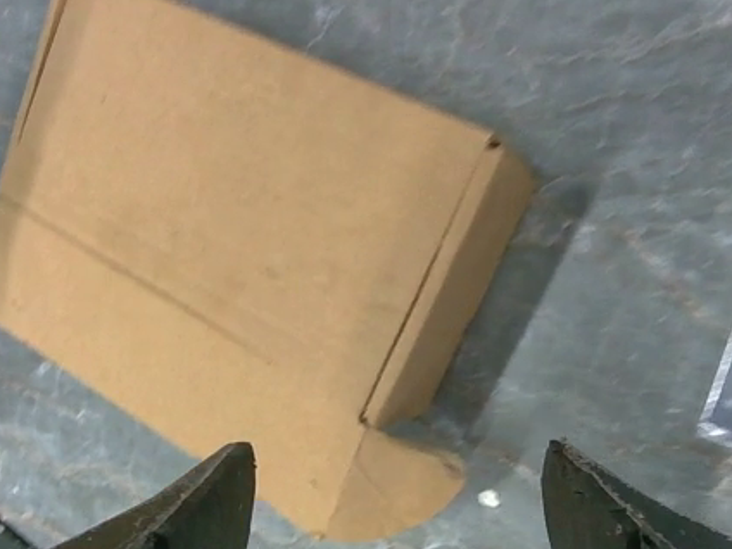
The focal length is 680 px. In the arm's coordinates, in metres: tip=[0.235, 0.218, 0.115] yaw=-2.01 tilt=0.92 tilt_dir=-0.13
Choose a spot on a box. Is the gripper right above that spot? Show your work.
Box: at (242, 237)
Going straight down, the gripper lands at: (504, 420)
Error right in the image ≈ -0.072 m
Error up in the image ≈ 0.062 m
Image right, in the arm's axes = (cos(yaw), sin(yaw)) = (cos(-2.01), sin(-2.01)) = (-0.425, -0.905)
Image up, in the arm's axes = (-sin(yaw), cos(yaw)) = (0.905, -0.425)
Move = error right · image right + error up · image up = -0.072 · (-0.425, -0.905) + 0.062 · (0.905, -0.425) = (0.087, 0.039) m
Goal = tip + move = (0.235, 0.218) + (0.087, 0.039) = (0.322, 0.257) m
Length of the move = √(0.087² + 0.039²) = 0.095 m
Lined up (within 0.02 m)? 0.095 ≥ 0.02, so no
